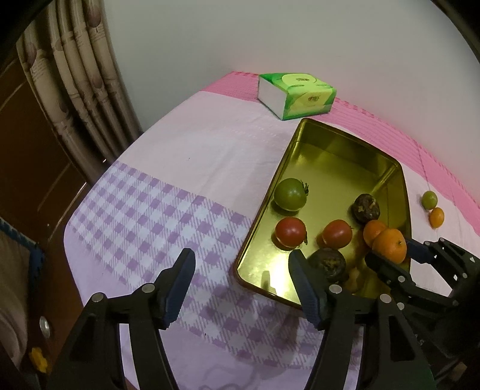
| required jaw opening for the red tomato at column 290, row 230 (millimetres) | 31 |
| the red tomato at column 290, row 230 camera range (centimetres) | 17 |
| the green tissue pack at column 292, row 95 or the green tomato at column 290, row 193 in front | green tomato |
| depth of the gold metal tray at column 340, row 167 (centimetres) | 25 |
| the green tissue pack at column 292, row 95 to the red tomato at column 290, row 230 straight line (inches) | 9 |
